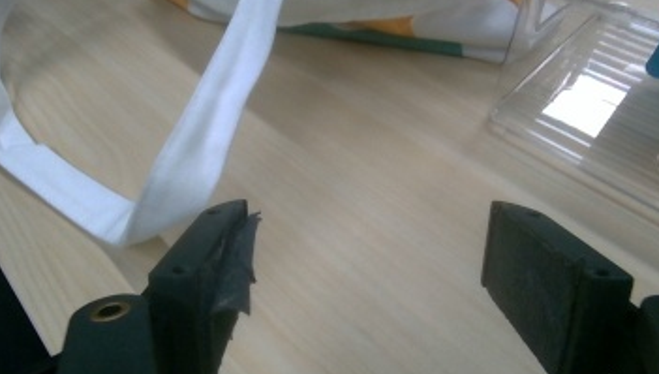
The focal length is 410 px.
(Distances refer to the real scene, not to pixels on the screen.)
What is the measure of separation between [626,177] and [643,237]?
3.4 cm

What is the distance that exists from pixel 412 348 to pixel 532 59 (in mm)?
196

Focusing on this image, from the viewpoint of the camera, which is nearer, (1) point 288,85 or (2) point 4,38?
(1) point 288,85

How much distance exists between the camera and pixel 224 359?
0.160 m

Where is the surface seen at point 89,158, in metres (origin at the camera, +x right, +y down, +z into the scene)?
(-0.138, -0.016, 0.234)

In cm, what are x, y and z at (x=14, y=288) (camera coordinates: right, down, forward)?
(-14.7, 4.7, 18.7)

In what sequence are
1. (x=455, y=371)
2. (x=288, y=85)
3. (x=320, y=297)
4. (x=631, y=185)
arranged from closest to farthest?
(x=455, y=371) → (x=320, y=297) → (x=631, y=185) → (x=288, y=85)

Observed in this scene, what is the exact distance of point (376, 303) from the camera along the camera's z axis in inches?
6.67

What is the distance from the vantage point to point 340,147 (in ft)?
0.735

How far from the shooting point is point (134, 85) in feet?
0.892

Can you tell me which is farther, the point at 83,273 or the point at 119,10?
the point at 119,10

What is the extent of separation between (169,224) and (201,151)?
0.034 m

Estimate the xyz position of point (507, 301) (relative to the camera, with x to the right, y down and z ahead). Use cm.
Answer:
(3.9, 2.5, 8.8)

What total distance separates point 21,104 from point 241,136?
0.159m

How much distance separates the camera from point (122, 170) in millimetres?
227

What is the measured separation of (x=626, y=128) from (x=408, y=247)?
0.138m

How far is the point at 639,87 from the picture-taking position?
0.234m

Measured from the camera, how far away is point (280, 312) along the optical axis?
0.558 ft

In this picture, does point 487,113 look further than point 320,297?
Yes

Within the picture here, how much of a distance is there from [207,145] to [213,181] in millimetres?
14

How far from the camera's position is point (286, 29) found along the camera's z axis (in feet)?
0.957

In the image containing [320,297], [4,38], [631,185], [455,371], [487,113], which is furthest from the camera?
[4,38]

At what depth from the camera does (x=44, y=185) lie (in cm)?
22.1
